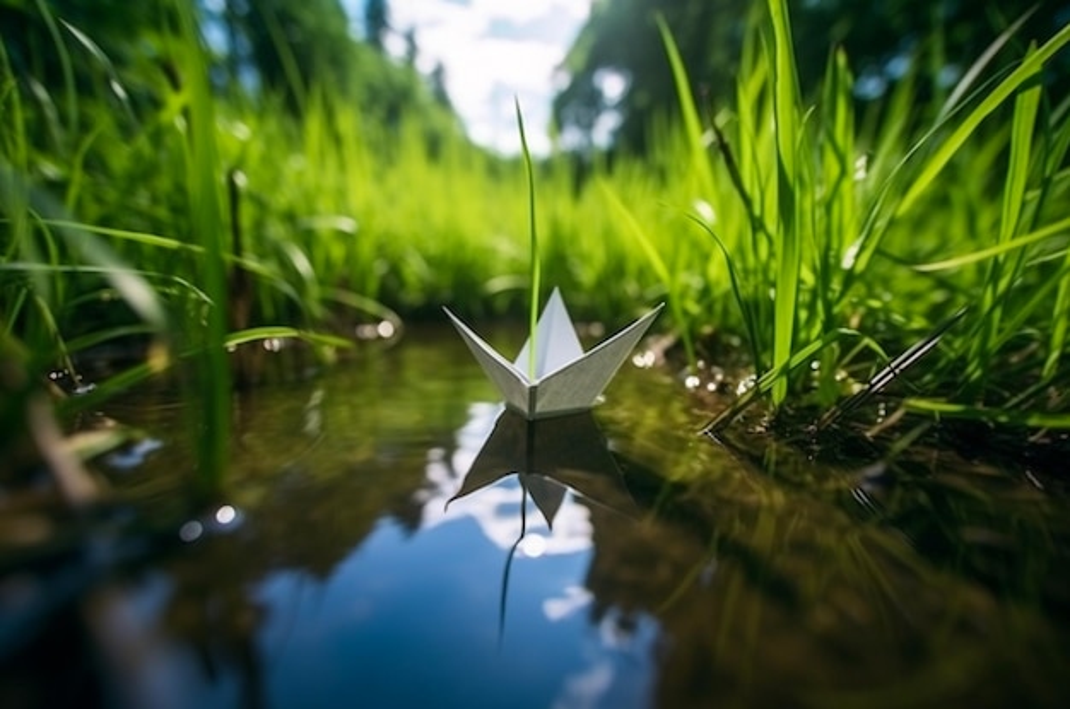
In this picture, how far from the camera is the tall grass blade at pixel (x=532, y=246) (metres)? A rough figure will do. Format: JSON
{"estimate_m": 0.43}
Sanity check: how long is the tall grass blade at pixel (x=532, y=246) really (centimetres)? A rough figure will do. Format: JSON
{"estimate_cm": 18}
